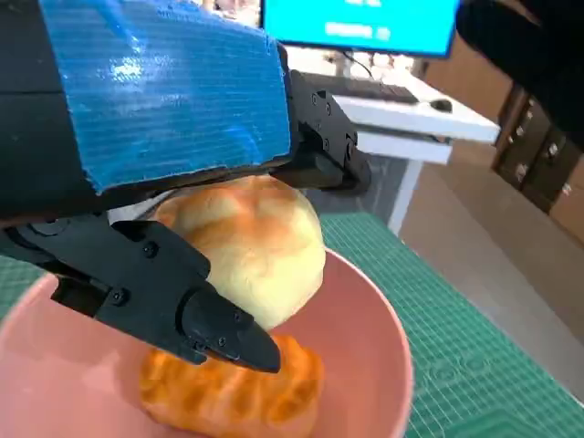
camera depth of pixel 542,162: 89.2 in
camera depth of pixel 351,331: 8.9 in
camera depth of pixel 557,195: 84.3 in
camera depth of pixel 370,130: 38.8 in
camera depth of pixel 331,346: 9.2 in
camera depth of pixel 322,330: 9.6 in
